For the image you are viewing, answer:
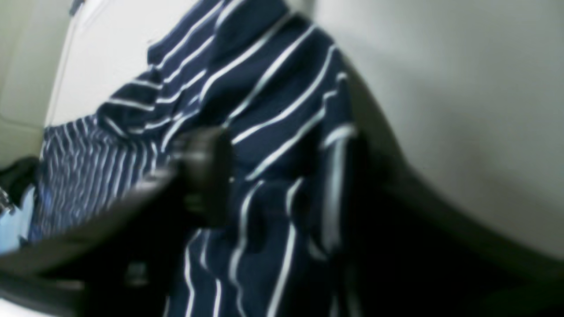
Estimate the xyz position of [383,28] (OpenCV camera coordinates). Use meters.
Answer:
(0.049, -0.064, 0.118)

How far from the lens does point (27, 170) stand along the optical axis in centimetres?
50.6

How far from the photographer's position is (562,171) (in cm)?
7.8

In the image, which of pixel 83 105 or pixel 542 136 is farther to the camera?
pixel 83 105

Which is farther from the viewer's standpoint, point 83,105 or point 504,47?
point 83,105

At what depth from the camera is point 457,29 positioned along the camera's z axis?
0.10 metres

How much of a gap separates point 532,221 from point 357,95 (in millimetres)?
76

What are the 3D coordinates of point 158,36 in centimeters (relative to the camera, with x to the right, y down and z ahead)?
(-12.7, -12.6, 24.7)

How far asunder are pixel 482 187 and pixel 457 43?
60 millimetres

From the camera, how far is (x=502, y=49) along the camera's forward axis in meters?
0.09

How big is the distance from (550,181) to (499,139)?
0.065 ft

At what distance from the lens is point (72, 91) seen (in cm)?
41.2

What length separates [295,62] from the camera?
0.12 meters

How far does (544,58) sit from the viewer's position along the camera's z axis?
0.08 m

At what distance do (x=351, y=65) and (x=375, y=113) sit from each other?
0.094 feet

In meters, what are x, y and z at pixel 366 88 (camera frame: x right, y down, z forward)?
(0.038, -0.032, 0.110)

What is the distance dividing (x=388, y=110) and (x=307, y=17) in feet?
0.23

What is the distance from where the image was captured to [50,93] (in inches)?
22.31

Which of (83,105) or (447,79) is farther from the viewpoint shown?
(83,105)

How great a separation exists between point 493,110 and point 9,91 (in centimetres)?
81.4

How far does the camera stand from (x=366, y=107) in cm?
10.5
